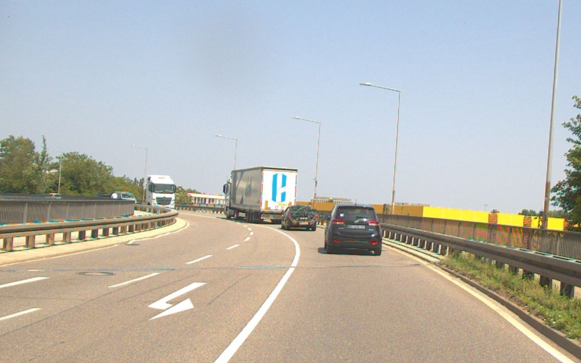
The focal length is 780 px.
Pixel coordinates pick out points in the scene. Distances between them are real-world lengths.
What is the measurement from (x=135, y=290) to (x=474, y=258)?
29.3 feet

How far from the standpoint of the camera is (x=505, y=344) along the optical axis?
28.9 ft

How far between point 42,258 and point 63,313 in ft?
32.1

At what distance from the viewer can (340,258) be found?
22.9 metres

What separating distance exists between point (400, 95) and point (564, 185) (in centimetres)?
2451

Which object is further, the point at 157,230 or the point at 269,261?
the point at 157,230

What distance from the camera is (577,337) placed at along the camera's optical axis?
28.0 feet

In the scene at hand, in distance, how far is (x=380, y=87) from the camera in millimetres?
49103

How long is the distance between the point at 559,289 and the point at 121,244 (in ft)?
57.0

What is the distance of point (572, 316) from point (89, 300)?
24.0ft

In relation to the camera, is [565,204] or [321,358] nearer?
[321,358]

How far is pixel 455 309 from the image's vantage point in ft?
39.1

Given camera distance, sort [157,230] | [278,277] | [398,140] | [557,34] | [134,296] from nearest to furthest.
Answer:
[134,296] → [278,277] → [557,34] → [157,230] → [398,140]

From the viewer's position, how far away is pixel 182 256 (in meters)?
22.4

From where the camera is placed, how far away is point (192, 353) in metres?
8.29

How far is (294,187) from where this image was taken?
186 ft

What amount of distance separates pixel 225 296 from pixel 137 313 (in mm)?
2516

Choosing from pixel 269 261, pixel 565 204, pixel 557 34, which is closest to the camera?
pixel 269 261

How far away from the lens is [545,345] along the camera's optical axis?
8.74 meters

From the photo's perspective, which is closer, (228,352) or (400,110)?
(228,352)

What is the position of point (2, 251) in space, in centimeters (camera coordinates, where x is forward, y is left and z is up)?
(2056, 727, -169)

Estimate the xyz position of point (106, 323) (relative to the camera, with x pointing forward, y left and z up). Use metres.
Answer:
(10.26, 2.35, -1.74)

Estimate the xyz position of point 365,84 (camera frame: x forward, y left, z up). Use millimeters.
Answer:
(48884, -4696, 5770)
